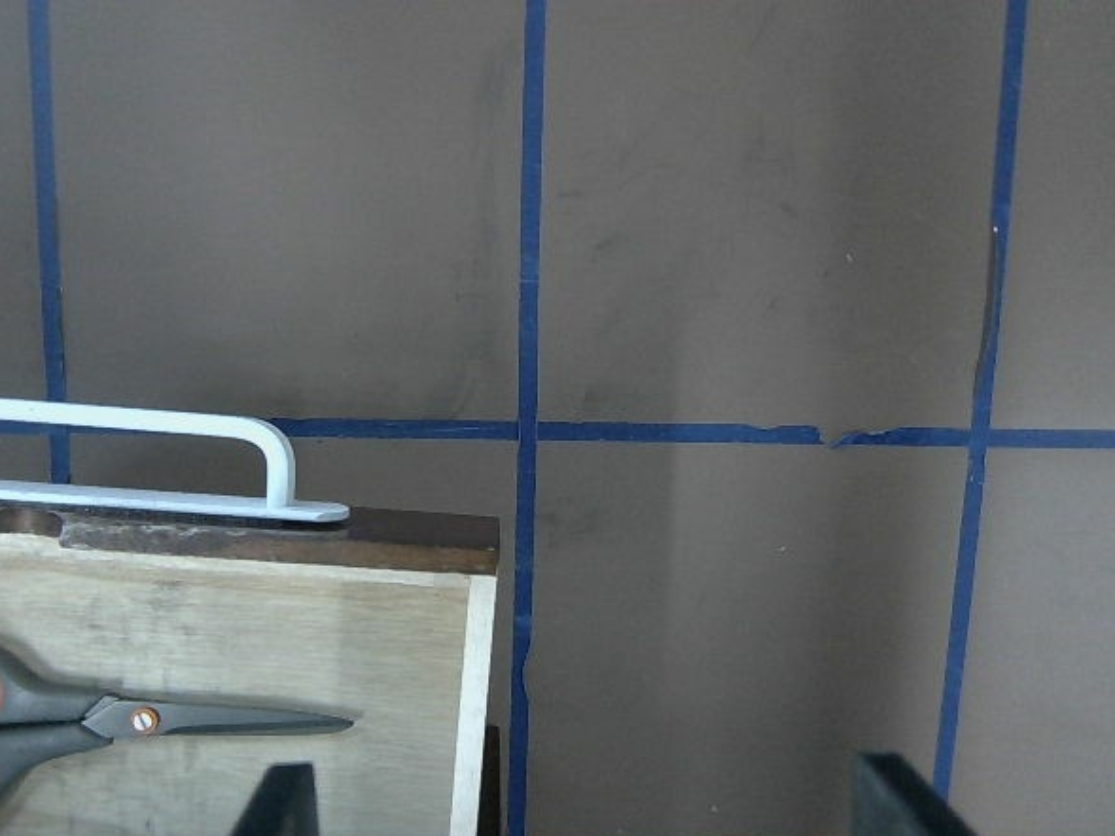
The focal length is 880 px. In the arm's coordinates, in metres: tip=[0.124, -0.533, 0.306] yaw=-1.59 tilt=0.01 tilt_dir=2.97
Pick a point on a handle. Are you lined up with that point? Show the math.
Handle: at (279, 505)
Going straight down, the gripper lands at: (538, 506)
Error right in the picture ~ -0.094 m
Error up in the picture ~ 0.028 m
Picture right, in the arm's axes = (cos(yaw), sin(yaw)) = (cos(-1.59), sin(-1.59)) = (-0.019, -1.000)
Picture up, in the arm's axes = (-sin(yaw), cos(yaw)) = (1.000, -0.019)
Move = error right * picture right + error up * picture up = -0.094 * (-0.019, -1.000) + 0.028 * (1.000, -0.019) = (0.030, 0.093) m
Target = tip + move = (0.124, -0.533) + (0.030, 0.093) = (0.154, -0.440) m
Distance to move = sqrt(0.030**2 + 0.093**2) = 0.098 m
Lined up (within 0.02 m)? 0.098 >= 0.02, so no
